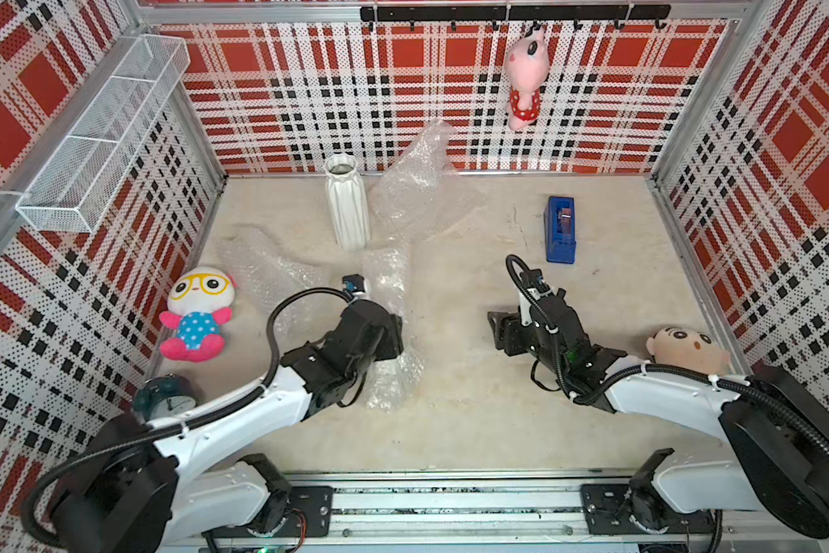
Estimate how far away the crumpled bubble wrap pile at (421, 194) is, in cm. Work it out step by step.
Real span: about 22.9 cm
Endpoints: (399, 155), (443, 233)
Apparent span = sqrt((443 - 399)^2 + (233 - 155)^2) = 90 px
Focal length: about 470 px
Depth = focal length * real span / apparent span = 470 * 22.9 / 90 = 119.6 cm
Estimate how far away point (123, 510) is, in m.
0.41
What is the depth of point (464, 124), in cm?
117.9
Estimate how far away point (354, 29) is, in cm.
96.5
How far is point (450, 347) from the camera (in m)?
0.93
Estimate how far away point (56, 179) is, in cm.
68.4
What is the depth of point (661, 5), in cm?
88.7
